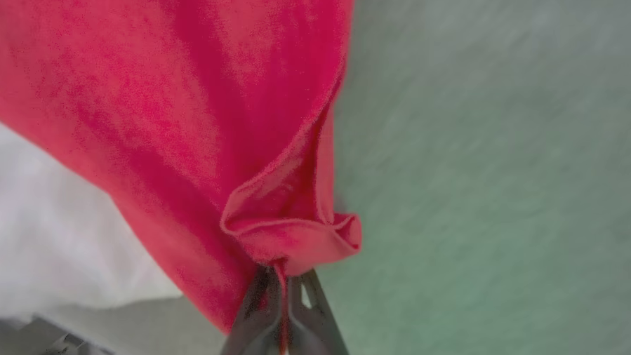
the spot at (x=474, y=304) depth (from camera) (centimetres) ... 11
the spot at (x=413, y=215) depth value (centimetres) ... 11
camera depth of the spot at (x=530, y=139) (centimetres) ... 10
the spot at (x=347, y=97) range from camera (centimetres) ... 10
